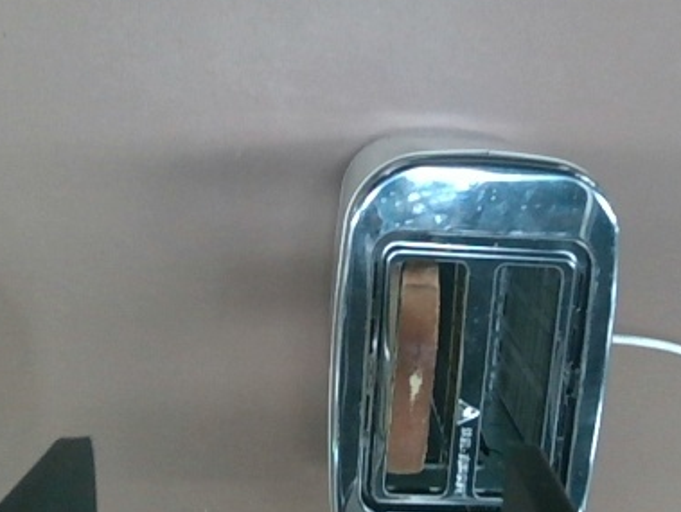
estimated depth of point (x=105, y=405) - 23.3 in
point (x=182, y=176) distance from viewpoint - 21.6 in
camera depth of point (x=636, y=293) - 22.7 in
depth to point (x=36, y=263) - 22.2 in
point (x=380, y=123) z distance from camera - 21.3 in
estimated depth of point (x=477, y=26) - 20.7 in
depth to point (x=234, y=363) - 23.0 in
